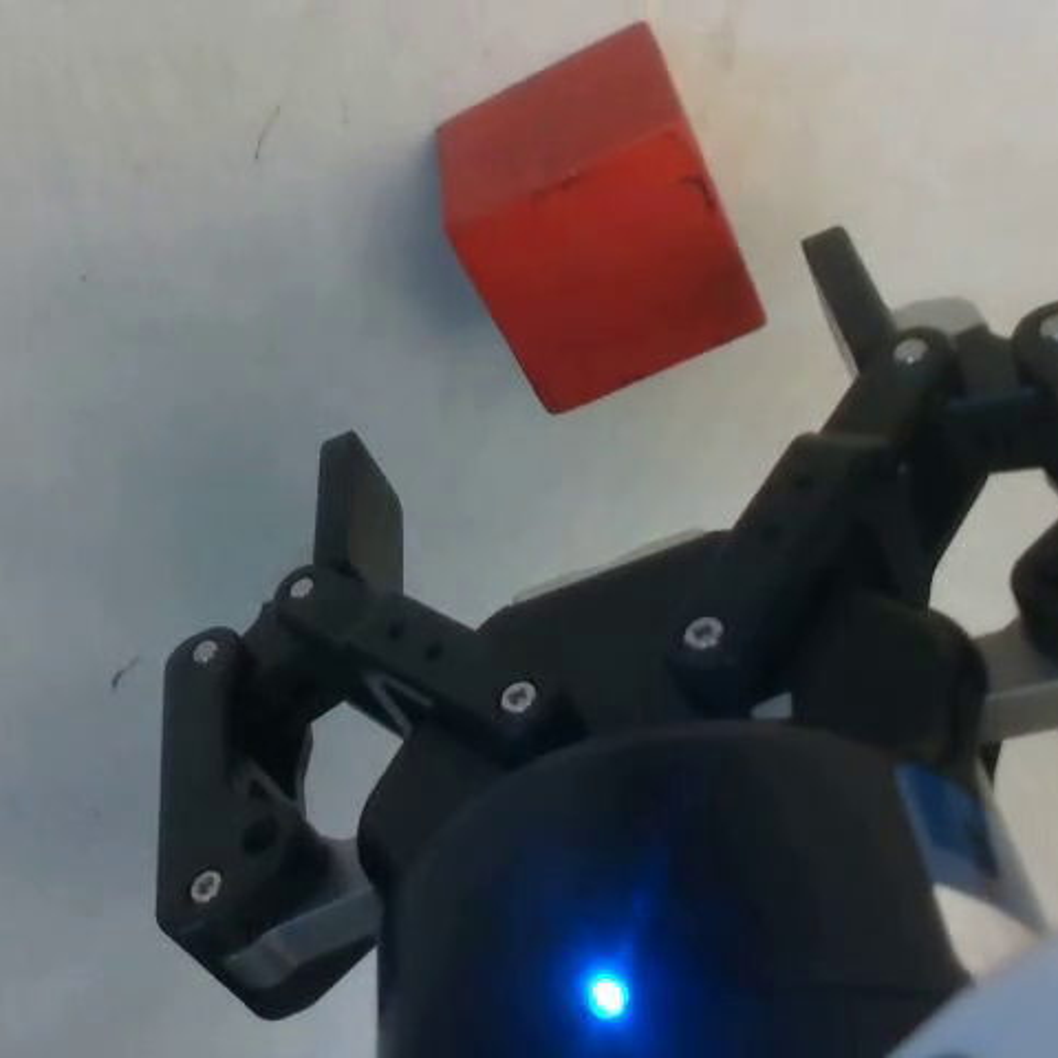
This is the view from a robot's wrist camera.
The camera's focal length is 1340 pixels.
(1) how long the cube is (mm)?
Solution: 68 millimeters
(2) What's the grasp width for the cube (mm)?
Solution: 47 millimeters
